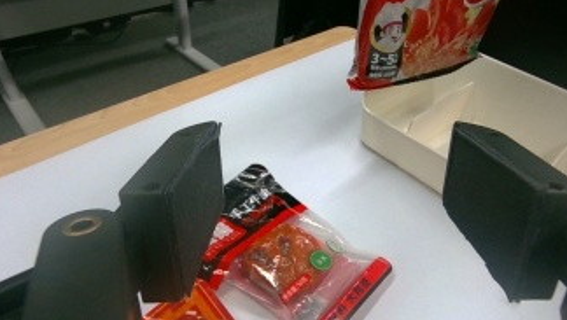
- point (375, 266) or point (438, 104) in front: point (375, 266)
- d(point (375, 266), point (212, 153)): 229 millimetres
- greater camera distance (point (289, 310), point (212, 153)): point (289, 310)
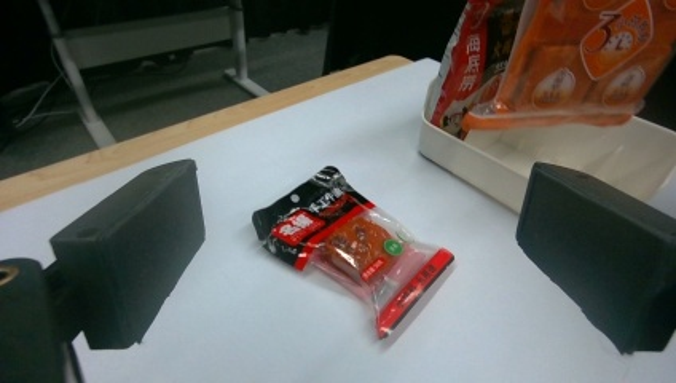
- point (290, 316) or point (109, 184) in front: point (290, 316)
- d(point (290, 316), point (482, 217)): 222 millimetres
- greater camera distance (point (501, 259), point (582, 163)): point (582, 163)
